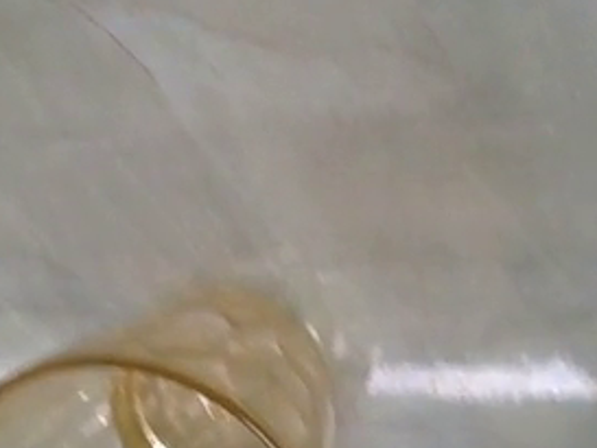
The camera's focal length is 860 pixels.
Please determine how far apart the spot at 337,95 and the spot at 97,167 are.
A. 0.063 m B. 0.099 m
A
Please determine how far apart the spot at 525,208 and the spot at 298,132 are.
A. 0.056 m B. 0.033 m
A
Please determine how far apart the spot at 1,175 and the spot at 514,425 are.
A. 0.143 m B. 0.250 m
A
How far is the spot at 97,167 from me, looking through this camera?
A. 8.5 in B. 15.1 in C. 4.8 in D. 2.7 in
A
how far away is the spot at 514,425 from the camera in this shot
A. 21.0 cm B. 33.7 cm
A
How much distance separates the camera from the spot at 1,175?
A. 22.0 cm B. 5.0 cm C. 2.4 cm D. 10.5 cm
A
